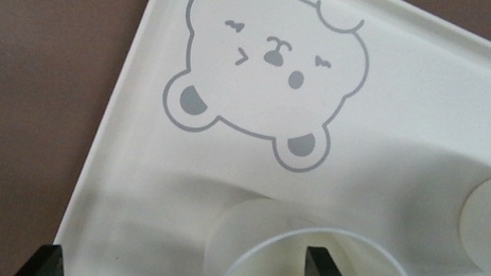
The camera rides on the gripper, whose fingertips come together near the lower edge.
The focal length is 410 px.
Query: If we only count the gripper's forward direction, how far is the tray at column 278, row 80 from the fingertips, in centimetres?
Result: Around 6.0 cm
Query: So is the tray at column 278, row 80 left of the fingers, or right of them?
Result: Right
